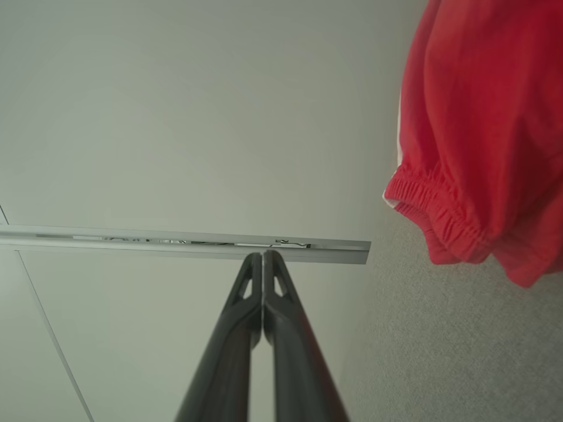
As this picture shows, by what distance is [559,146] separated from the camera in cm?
11.8

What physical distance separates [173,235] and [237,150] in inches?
11.28

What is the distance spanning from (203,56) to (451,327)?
24.73 inches

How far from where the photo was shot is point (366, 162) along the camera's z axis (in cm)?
69.9

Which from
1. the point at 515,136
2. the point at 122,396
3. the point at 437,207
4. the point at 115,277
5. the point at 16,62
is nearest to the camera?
the point at 515,136

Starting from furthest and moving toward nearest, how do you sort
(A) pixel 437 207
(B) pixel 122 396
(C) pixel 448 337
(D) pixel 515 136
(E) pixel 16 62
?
(B) pixel 122 396
(E) pixel 16 62
(C) pixel 448 337
(A) pixel 437 207
(D) pixel 515 136

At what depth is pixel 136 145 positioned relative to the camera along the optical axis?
2.163ft

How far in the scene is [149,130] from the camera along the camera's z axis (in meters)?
0.65

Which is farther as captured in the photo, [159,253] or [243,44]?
[159,253]

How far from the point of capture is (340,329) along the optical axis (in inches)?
34.64

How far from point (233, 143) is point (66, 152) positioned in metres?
0.40

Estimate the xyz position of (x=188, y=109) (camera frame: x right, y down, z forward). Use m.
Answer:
(-0.207, -0.224, 0.640)

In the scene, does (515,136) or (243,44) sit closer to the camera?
(515,136)

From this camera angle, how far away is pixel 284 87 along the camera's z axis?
631 mm

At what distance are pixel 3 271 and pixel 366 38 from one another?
3.655 feet

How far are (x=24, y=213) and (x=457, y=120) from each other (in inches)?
37.67

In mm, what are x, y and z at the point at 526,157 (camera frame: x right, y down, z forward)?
(100, -22, 125)

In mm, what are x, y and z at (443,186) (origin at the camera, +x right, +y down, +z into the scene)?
(82, -12, 154)

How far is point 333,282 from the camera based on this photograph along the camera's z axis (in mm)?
820

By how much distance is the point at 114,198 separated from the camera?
705 mm

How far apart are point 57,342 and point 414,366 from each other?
1104 millimetres

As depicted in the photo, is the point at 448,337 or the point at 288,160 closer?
the point at 448,337

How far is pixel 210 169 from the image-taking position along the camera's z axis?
69.2 centimetres
